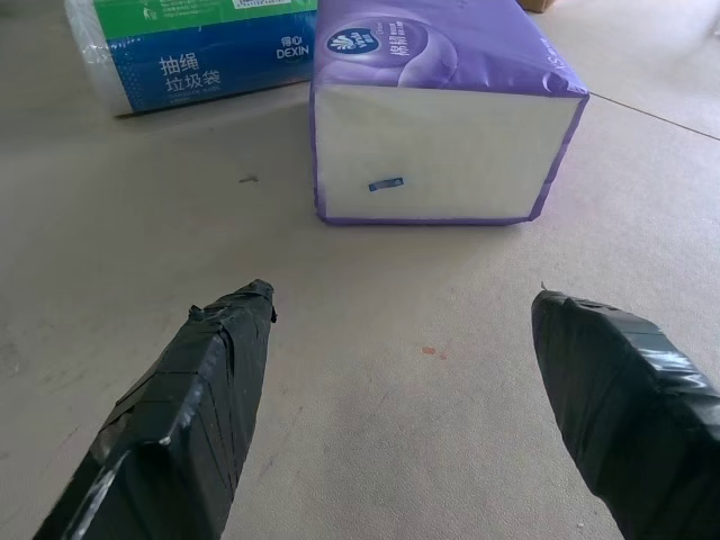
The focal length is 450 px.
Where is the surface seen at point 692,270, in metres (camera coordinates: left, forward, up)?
(-0.142, 0.183, 0.000)

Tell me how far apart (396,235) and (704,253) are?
0.134 meters

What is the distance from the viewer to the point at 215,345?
0.229 ft

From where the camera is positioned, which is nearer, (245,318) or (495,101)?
(245,318)

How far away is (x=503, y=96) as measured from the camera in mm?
155

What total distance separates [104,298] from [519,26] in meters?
0.199

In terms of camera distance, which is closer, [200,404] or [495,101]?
[200,404]

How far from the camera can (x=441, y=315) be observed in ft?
0.536

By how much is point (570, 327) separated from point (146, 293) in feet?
0.471

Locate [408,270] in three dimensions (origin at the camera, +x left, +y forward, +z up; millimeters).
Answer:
(-22, 178, 0)

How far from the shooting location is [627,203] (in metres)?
0.211

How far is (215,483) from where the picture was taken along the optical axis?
6.6cm

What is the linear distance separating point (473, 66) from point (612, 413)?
13.2cm

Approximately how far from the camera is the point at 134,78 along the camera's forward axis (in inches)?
8.90

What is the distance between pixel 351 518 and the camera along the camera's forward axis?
0.118 metres

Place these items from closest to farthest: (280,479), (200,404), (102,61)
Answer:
(200,404) < (280,479) < (102,61)

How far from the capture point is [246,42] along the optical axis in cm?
23.8

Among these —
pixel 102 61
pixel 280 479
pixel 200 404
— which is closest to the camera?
pixel 200 404

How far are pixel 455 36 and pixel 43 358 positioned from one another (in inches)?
7.50

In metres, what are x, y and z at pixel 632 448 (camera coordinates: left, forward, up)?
(-0.041, 0.065, -0.026)

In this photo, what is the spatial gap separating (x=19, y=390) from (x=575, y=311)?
161 mm

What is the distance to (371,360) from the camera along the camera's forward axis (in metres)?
0.150

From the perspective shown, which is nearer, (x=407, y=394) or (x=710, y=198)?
(x=407, y=394)
